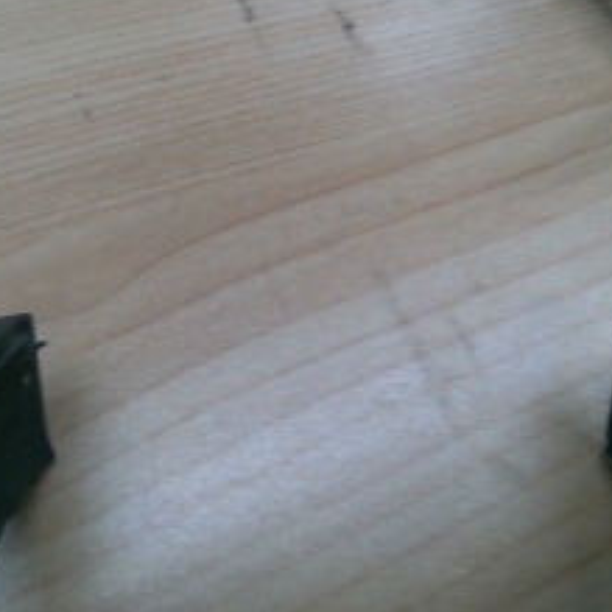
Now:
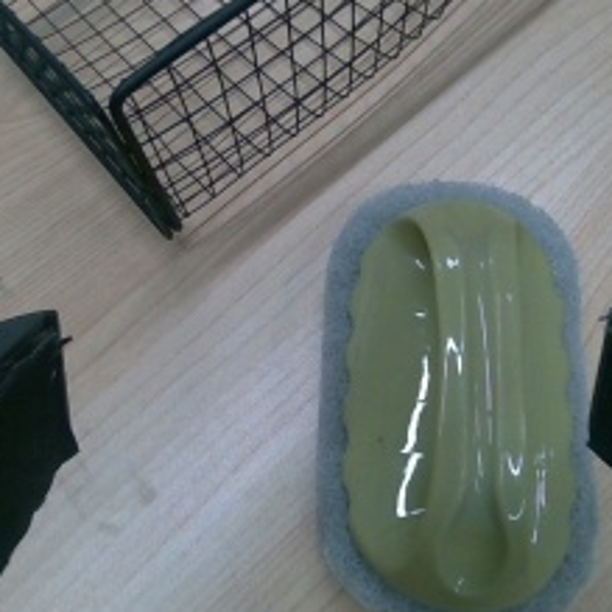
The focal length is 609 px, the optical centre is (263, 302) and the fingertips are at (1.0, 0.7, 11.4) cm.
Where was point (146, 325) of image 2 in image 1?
[601, 162]
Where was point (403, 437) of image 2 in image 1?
out of view
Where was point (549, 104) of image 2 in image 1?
out of view
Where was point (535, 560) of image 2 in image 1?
out of view
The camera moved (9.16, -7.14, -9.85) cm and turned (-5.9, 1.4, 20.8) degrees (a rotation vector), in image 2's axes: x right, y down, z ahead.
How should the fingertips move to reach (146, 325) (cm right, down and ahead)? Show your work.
Same point in image 1: (601, 162)
Lens distortion: small
Without the rotation = (601, 162) rotated by (5.9, -1.4, -20.8) degrees = (510, -15)
Parallax in x = 510 − 146 = 364 px
Pixels from centre = 510 − 263 = 247 px
Depth = (focal length × move right − pixels from centre × move ahead) ÷ parallax = (609 × 9.16 − 247 × (-9.85)) ÷ 364 = (5578.44 − (-2432.95)) ÷ 364 = 8011.39 ÷ 364 = 22.0 cm
Right of the camera = (x − centre x) × depth ÷ focal length = (146 − 263) × 22.0 ÷ 609 = -4.2 cm
Down from the camera = (y − centre y) × depth ÷ focal length = (325 − 302) × 22.0 ÷ 609 = 0.8 cm
From the fingertips = (right, down, depth) − fingertips = (-4.2, 0.8, 22.0) − (1.0, 0.7, 11.4) = (-5.2, 0.1, 10.6) cm
Between the fingers? no
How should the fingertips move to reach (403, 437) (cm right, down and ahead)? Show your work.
Same point in image 1: out of view, so can't triangulate
Estimated depth ≈ 16.1 cm
Right of the camera = (x − centre x) × depth ÷ focal length = (403 − 263) × 16.1 ÷ 609 = 3.7 cm
Down from the camera = (y − centre y) × depth ÷ focal length = (437 − 302) × 16.1 ÷ 609 = 3.6 cm
From the fingertips = (right, down, depth) − fingertips = (3.7, 3.6, 16.1) − (1.0, 0.7, 11.4) = (2.7, 2.9, 4.7) cm
Between the fingers? no
